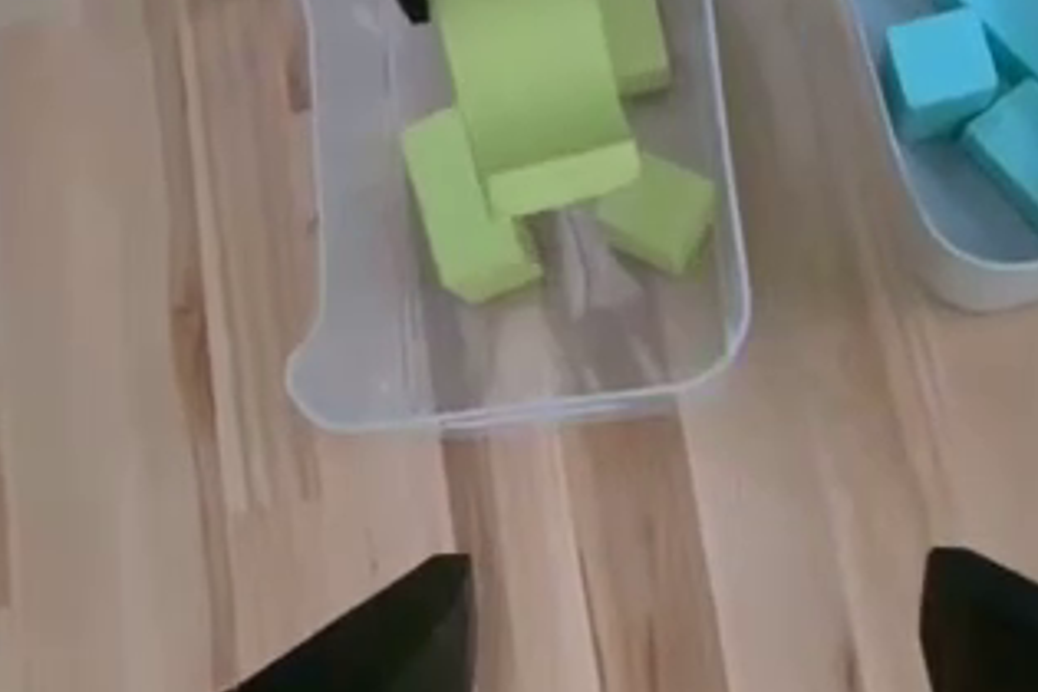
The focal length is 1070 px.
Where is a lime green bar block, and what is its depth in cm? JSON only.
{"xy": [482, 255], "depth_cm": 36.6}
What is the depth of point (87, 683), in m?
0.406
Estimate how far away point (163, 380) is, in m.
0.420
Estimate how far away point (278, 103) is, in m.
0.429
